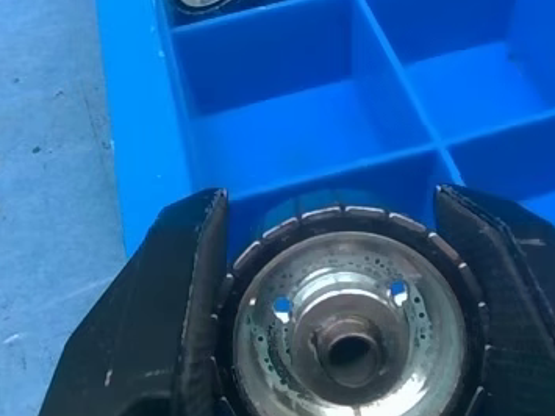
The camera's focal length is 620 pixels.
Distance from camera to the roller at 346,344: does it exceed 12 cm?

No

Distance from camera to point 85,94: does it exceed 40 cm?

No

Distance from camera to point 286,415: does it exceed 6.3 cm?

Yes

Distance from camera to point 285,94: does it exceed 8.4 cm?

Yes

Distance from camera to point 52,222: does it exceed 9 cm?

Yes

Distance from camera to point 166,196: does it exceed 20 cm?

No

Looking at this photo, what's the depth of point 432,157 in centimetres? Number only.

12.3

